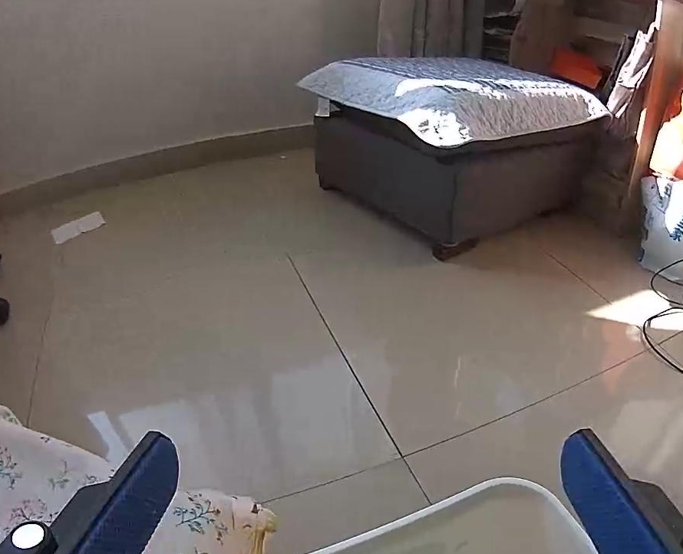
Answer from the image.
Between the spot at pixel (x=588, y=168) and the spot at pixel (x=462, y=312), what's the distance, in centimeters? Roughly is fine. Estimated: 67 centimeters.
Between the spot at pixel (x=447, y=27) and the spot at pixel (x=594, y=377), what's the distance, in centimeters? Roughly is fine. Estimated: 122 centimeters.
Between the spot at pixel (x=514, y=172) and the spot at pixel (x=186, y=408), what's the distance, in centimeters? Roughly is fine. Estimated: 85 centimeters.
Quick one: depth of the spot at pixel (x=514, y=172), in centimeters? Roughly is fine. 102 centimeters, roughly.
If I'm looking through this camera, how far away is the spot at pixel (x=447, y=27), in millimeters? Its depth is about 1408 millimeters.
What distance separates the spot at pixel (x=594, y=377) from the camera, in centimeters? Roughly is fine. Roughly 73 centimeters from the viewpoint.
